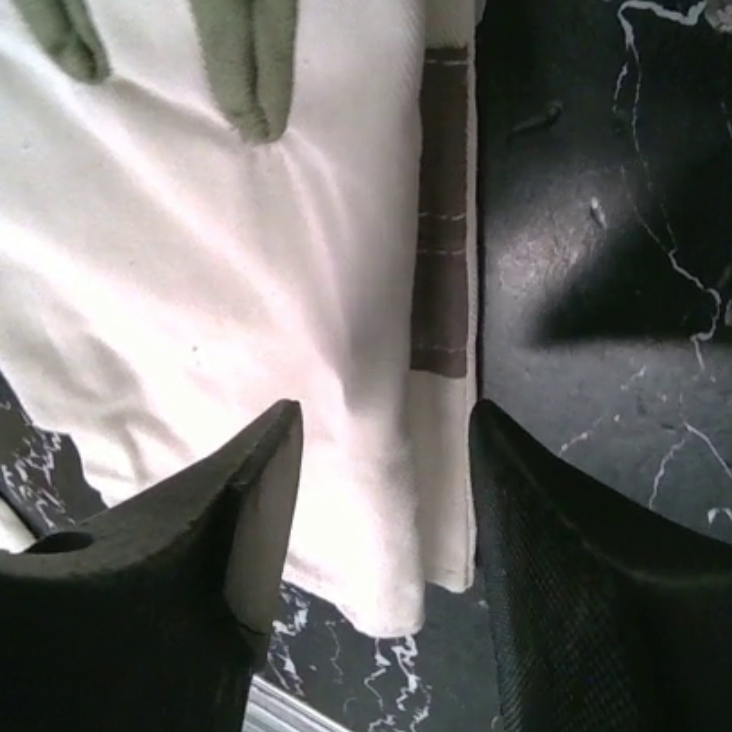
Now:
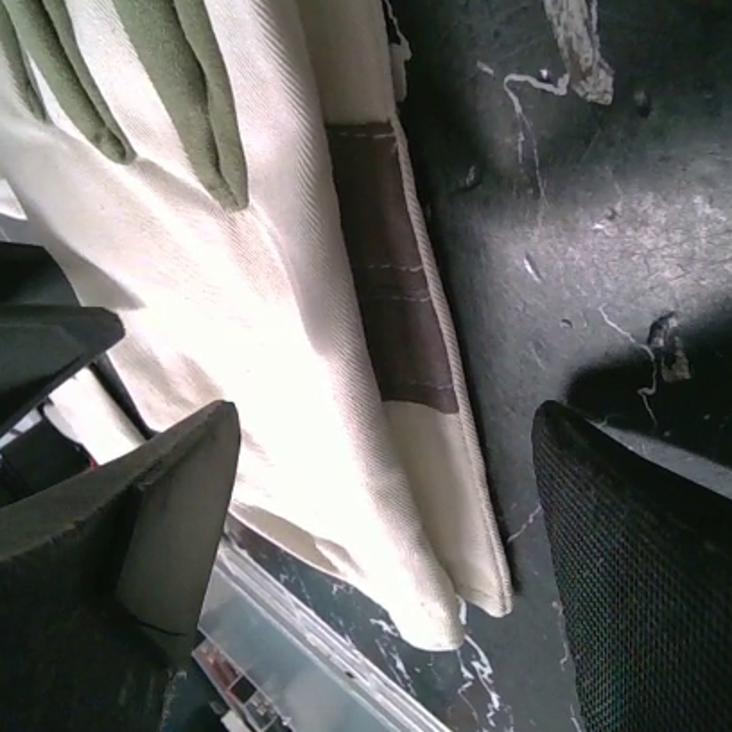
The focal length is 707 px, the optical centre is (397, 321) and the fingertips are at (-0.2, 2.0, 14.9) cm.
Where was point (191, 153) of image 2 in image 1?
[214, 69]
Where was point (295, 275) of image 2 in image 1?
[346, 219]
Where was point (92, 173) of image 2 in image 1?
[21, 99]
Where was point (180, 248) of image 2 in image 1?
[144, 196]
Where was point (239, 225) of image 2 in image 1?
[261, 161]
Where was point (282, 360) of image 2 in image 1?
[267, 332]
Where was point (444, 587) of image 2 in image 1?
[421, 567]
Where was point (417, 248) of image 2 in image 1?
[464, 194]
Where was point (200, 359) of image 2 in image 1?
[115, 341]
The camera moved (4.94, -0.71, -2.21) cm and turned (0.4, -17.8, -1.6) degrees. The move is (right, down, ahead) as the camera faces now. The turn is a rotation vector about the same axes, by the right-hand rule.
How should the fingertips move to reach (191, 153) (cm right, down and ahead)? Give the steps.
In image 1: (214, 69)
Lens distortion: small
With the camera's turn undone = (214, 69) rotated by (-0.4, 17.8, 1.6) degrees = (445, 80)
Parallax in x = 445 - 191 = 254 px
Pixels from centre = 445 - 397 = 48 px
Depth = (focal length * move right - pixels from centre * move ahead) / parallax = (707 * 4.94 - 48 * (-2.21)) / 254 = (3492.58 - (-106.08)) / 254 = 3598.66 / 254 = 14.2 cm
Right of the camera = (x - centre x) * depth / focal length = (191 - 397) * 14.2 / 707 = -4.1 cm
Down from the camera = (y - centre y) * depth / focal length = (153 - 321) * 14.2 / 707 = -3.4 cm
Offset = (right, down, depth) - fingertips = (-4.1, -3.4, 14.2) - (-0.2, 2.0, 14.9) = (-3.9, -5.4, -0.7) cm
Between the fingers? no
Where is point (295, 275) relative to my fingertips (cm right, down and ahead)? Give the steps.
In image 1: (346, 219)
Lens distortion: small
With the camera's turn undone = (346, 219) rotated by (-0.4, 17.8, 1.6) degrees = (572, 223)
Parallax in x = 572 - 295 = 277 px
Pixels from centre = 572 - 397 = 175 px
Depth = (focal length * move right - pixels from centre * move ahead) / parallax = (707 * 4.94 - 175 * (-2.21)) / 277 = (3492.58 - (-386.75)) / 277 = 3879.33 / 277 = 14.0 cm
Right of the camera = (x - centre x) * depth / focal length = (295 - 397) * 14.0 / 707 = -2.0 cm
Down from the camera = (y - centre y) * depth / focal length = (275 - 321) * 14.0 / 707 = -0.9 cm
Offset = (right, down, depth) - fingertips = (-2.0, -0.9, 14.0) - (-0.2, 2.0, 14.9) = (-1.8, -2.9, -0.9) cm
Between the fingers? no
